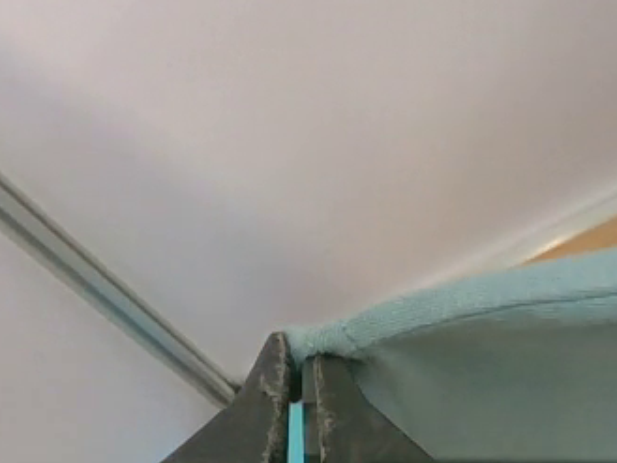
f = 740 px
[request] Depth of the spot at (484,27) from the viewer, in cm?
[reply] approx. 65.2 cm
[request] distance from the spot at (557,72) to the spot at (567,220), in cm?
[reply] approx. 18.8 cm
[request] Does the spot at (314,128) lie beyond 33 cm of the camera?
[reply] yes
